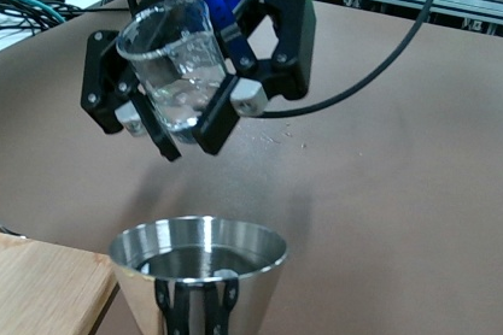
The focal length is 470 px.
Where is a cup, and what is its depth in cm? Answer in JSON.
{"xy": [170, 47], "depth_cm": 21.9}
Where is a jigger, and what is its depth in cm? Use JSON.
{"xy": [162, 264], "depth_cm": 13.8}
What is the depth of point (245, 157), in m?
0.441
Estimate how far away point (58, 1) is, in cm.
79.2
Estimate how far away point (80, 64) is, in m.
0.582
